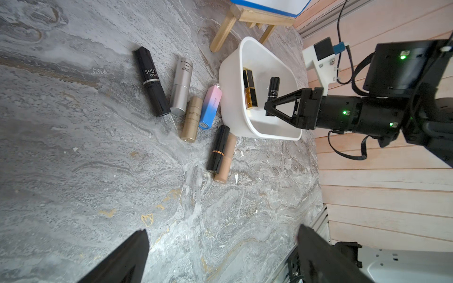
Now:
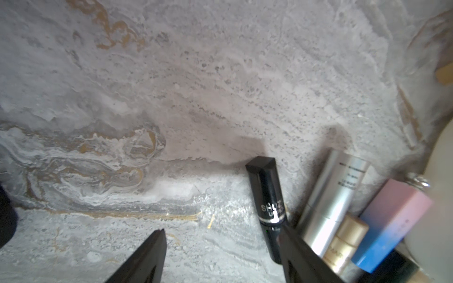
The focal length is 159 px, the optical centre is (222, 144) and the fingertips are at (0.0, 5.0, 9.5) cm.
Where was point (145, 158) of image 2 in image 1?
[46, 24]
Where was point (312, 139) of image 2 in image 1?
[168, 57]
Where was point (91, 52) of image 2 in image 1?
out of view
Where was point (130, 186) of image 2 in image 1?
[26, 41]
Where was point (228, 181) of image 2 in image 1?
[121, 64]
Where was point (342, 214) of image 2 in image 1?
[188, 85]
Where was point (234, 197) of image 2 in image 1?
[126, 77]
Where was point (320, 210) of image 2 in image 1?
[178, 83]
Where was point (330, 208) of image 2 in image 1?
[182, 81]
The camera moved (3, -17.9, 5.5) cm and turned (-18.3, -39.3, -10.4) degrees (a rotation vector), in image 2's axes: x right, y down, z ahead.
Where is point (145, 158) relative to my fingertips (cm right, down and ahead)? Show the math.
In image 1: (46, 24)
Lens distortion: small
Corrected for the turn = (46, 24) rotated by (18.3, 39.3, 10.4) degrees = (201, -31)
Disparity in y = -31 - 158 = -189 px
Pixels from centre = -31 - 144 = -175 px
Depth = (focal length * move down - pixels from centre * move ahead) / disparity = (159 * (-17.9) - (-175) * 5.5) / (-189) = (-2846.1 - (-962.5)) / (-189) = -1883.6 / (-189) = 10.0 cm
Right of the camera = (x - centre x) * depth / focal length = (145 - 222) * 10.0 / 159 = -4.8 cm
Down from the camera = (y - centre y) * depth / focal length = (158 - 144) * 10.0 / 159 = 0.9 cm
Offset = (right, down, depth) - fingertips = (-4.8, 0.9, 10.0) - (0.0, 5.0, 9.5) = (-4.8, -4.1, 0.5) cm
Would closing now pinch that exact spot? no
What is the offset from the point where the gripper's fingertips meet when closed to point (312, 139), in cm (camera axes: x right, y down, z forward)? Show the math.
In image 1: (168, 57)
Lens distortion: small
Corrected for the turn = (168, 57) rotated by (18.3, 39.3, 10.4) degrees = (313, -35)
Disparity in y = -35 - 139 = -174 px
Pixels from centre = -35 - 144 = -179 px
Depth = (focal length * move down - pixels from centre * move ahead) / disparity = (159 * (-17.9) - (-179) * 5.5) / (-174) = (-2846.1 - (-984.5)) / (-174) = -1861.6 / (-174) = 10.7 cm
Right of the camera = (x - centre x) * depth / focal length = (312 - 222) * 10.7 / 159 = 6.1 cm
Down from the camera = (y - centre y) * depth / focal length = (139 - 144) * 10.7 / 159 = -0.3 cm
Offset = (right, down, depth) - fingertips = (6.1, -0.3, 10.7) - (0.0, 5.0, 9.5) = (6.1, -5.3, 1.2) cm
Would closing now pinch that exact spot? no
